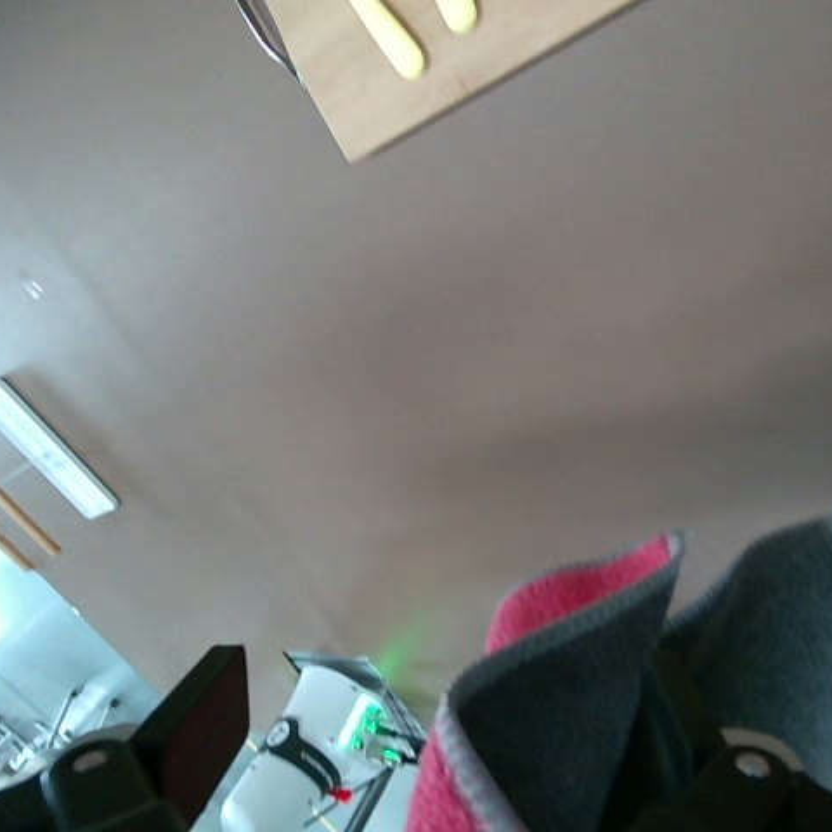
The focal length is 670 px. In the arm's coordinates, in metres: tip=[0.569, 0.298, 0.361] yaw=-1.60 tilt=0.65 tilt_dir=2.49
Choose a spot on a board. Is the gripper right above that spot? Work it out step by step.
Board: pixel (458, 59)
Spot straight below the gripper: (450, 662)
Error right in the image: about -0.161 m
Error up in the image: about 0.080 m
Image right, in the arm's axes = (cos(yaw), sin(yaw)) = (cos(-1.60), sin(-1.60)) = (-0.029, -1.000)
Image up, in the arm's axes = (-sin(yaw), cos(yaw)) = (1.000, -0.029)
Move = error right * image right + error up * image up = -0.161 * (-0.029, -1.000) + 0.080 * (1.000, -0.029) = (0.085, 0.159) m
Goal = tip + move = (0.569, 0.298) + (0.085, 0.159) = (0.654, 0.457) m
Length of the move = sqrt(0.085^2 + 0.159^2) = 0.180 m
Lined up (within 0.02 m)? 0.180 >= 0.02, so no
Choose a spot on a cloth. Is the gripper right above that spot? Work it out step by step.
Cloth: pixel (773, 645)
Spot straight below the gripper: (450, 662)
Error right in the image: about 0.075 m
Error up in the image: about -0.017 m (measured parallel to the ground, though from here the point appears above the landing spot)
Image right, in the arm's axes = (cos(yaw), sin(yaw)) = (cos(-1.60), sin(-1.60)) = (-0.029, -1.000)
Image up, in the arm's axes = (-sin(yaw), cos(yaw)) = (1.000, -0.029)
Move = error right * image right + error up * image up = 0.075 * (-0.029, -1.000) + (-0.017) * (1.000, -0.029) = (-0.019, -0.075) m
Goal = tip + move = (0.569, 0.298) + (-0.019, -0.075) = (0.550, 0.223) m
Length of the move = sqrt((-0.019)^2 + (-0.075)^2) = 0.077 m
Lined up (within 0.02 m)? 0.077 >= 0.02, so no
